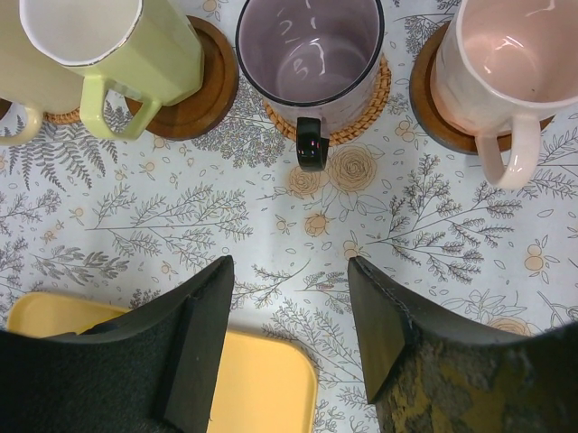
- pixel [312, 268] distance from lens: 11.8 inches.
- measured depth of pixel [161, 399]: 2.8 inches.
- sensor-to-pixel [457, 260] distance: 11.0 inches.
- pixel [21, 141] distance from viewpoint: 12.4 inches.
